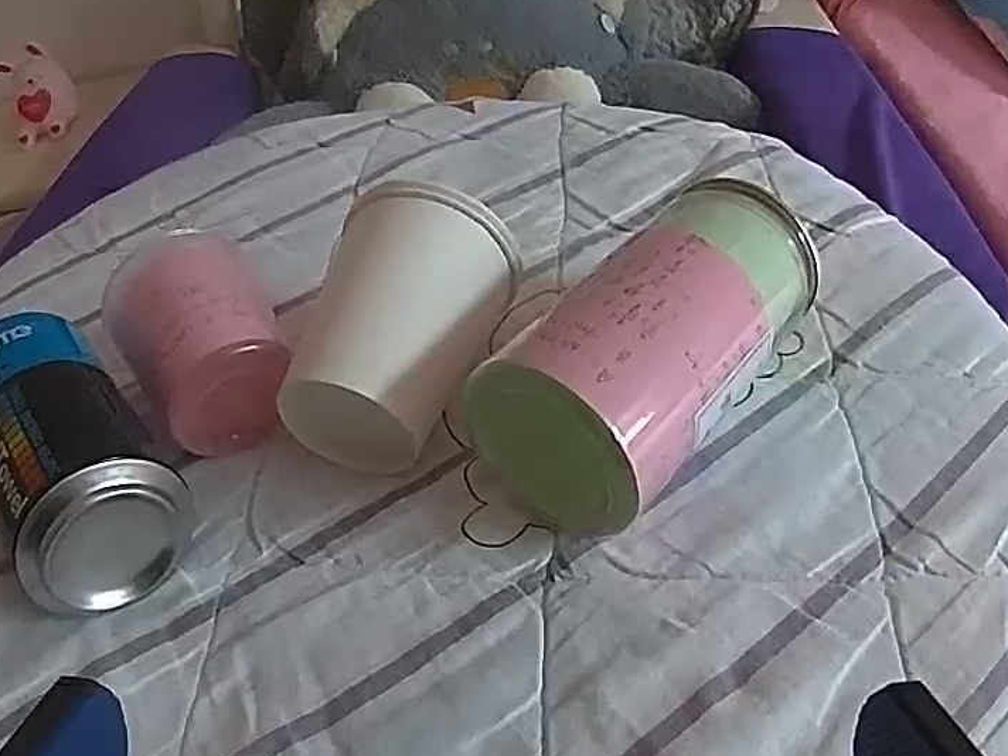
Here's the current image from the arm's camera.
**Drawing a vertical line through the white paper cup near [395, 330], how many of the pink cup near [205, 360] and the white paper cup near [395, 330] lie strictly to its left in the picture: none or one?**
One.

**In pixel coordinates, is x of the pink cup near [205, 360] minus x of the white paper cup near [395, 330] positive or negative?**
Negative.

